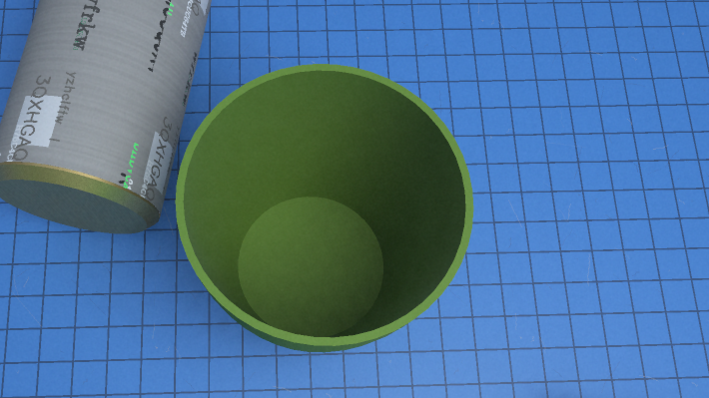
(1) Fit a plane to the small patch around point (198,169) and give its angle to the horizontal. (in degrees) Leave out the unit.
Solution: 88
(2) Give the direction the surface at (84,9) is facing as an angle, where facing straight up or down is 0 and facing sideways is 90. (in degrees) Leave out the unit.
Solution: 6
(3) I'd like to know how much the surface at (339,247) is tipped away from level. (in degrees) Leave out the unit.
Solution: 0
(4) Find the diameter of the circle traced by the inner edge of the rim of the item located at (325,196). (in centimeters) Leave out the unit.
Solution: 8.4
